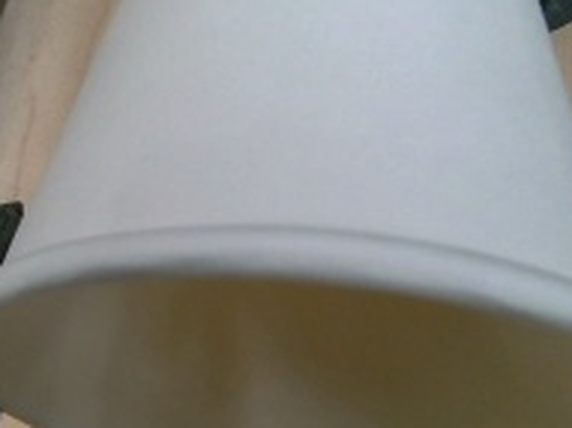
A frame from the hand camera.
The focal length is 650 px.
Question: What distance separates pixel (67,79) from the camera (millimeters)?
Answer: 215 millimeters.

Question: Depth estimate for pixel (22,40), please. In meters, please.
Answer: 0.214 meters.

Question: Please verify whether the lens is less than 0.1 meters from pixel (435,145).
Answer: Yes.

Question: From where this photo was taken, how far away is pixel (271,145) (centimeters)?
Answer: 5.2 centimeters.

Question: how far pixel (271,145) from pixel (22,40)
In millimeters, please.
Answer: 192 millimeters.

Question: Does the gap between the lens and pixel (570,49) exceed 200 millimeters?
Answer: Yes.

